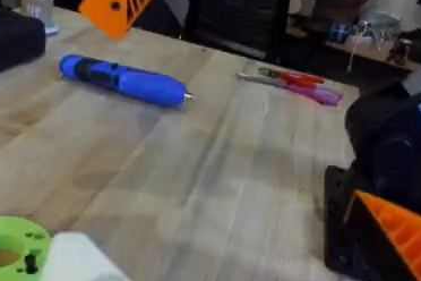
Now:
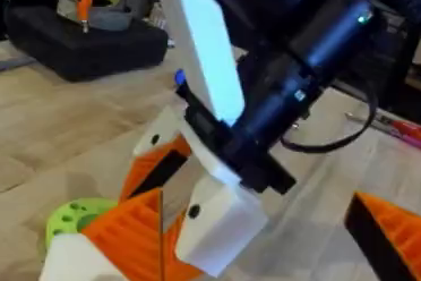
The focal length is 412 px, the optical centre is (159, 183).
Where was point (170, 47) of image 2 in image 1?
[50, 35]
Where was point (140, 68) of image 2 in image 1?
[21, 63]
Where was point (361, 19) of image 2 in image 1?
moved
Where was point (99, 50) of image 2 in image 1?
out of view
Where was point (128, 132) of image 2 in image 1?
[20, 135]
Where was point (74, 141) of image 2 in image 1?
out of view
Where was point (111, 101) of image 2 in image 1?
out of view
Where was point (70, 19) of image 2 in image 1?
out of view
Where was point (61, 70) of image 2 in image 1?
out of view
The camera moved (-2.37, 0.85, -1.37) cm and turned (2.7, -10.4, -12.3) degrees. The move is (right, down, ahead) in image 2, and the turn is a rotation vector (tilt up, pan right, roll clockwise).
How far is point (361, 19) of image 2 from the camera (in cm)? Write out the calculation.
Same point in image 1: it moved, so can't triangulate
Depth by eye ≈ 24.5 cm
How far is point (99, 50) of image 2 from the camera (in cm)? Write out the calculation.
Same point in image 1: out of view, so can't triangulate
Depth by eye ≈ 63.6 cm
